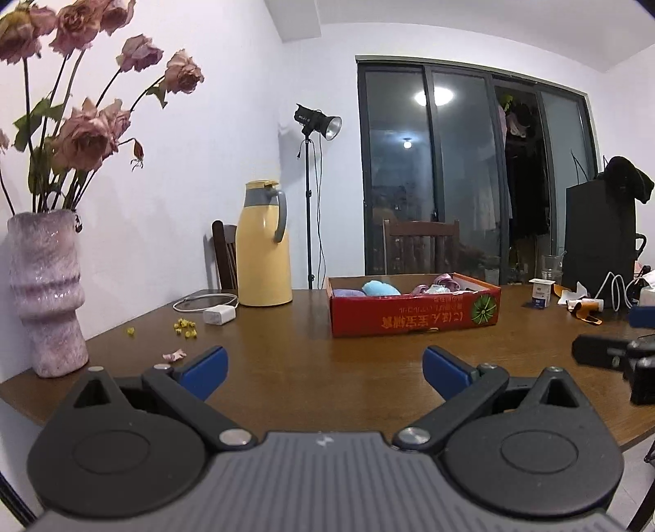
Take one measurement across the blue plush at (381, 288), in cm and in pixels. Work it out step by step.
Physical size: about 7.8 cm
Endpoints: (362, 288), (395, 288)
Size in the image = 395 - 362 = 33 px
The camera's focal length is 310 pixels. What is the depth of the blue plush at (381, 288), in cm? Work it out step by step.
Distance = focal length * physical size / size in the image = 310 * 7.8 / 33 = 73.3 cm
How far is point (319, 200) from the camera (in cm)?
219.4
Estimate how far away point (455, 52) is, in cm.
190.4
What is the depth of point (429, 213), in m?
2.275
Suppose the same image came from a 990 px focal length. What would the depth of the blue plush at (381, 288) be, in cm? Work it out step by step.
Distance = focal length * physical size / size in the image = 990 * 7.8 / 33 = 234.0 cm
